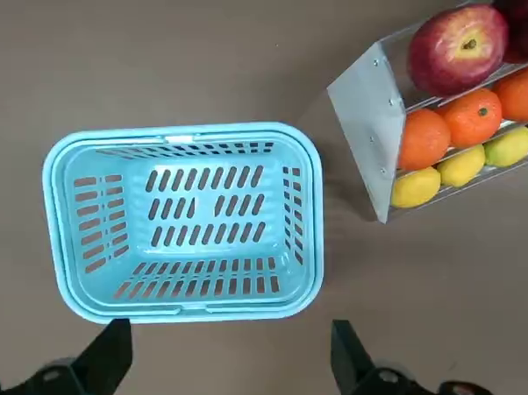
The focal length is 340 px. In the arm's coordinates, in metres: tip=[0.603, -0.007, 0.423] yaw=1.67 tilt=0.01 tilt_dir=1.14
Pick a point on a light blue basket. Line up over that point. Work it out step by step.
Light blue basket: pixel (181, 223)
Spot straight below the gripper: (248, 212)
Gap right in the image ≈ -0.115 m
Gap up in the image ≈ -0.020 m
Image right, in the arm's axes = (cos(yaw), sin(yaw)) = (cos(1.67), sin(1.67)) = (-0.099, 0.995)
Image up, in the arm's axes = (-sin(yaw), cos(yaw)) = (-0.995, -0.099)
Move = gap right * image right + gap up * image up = -0.115 * (-0.099, 0.995) + (-0.020) * (-0.995, -0.099) = (0.031, -0.112) m
Goal = tip + move = (0.603, -0.007) + (0.031, -0.112) = (0.634, -0.119) m
Distance to move = sqrt(0.031^2 + (-0.112)^2) = 0.116 m
Lined up before the move (within 0.02 m)? 0.116 >= 0.02, so no
